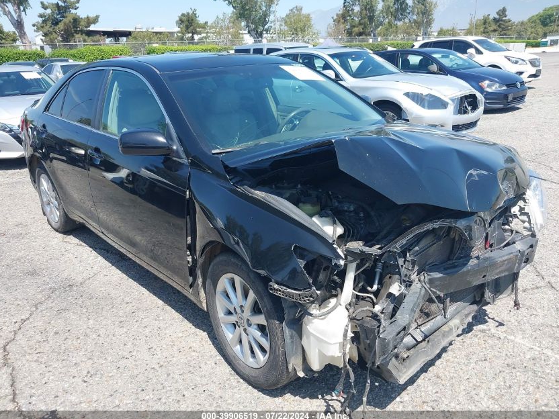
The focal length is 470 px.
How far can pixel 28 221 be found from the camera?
5.70m

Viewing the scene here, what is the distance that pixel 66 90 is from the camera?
4594 mm

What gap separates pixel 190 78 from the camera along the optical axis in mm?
3390

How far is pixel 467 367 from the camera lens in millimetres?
2867

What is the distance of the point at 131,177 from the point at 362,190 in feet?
5.36

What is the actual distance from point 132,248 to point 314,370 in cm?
187

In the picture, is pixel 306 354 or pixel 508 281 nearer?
pixel 306 354

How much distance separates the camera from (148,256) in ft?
11.4

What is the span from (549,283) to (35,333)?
3922 millimetres

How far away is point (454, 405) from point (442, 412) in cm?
9

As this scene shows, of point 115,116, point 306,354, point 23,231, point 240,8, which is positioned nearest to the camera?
point 306,354

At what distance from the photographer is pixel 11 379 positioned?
2.97 meters

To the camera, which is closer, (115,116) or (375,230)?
(375,230)

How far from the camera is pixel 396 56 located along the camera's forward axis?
12.1 metres

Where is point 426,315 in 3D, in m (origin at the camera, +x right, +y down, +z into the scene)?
(0.83, 0.60, 2.68)

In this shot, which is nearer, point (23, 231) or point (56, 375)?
point (56, 375)

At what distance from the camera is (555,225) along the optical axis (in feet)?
15.6

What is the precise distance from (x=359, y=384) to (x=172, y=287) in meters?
1.85

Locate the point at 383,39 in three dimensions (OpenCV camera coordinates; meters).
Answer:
(12.16, -19.95, 55.60)

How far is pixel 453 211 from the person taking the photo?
254cm

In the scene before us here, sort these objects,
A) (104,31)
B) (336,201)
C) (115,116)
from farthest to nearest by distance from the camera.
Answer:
(104,31) > (115,116) > (336,201)

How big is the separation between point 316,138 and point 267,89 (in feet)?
3.21

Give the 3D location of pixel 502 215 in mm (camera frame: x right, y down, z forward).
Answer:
(1414, 36, 3015)
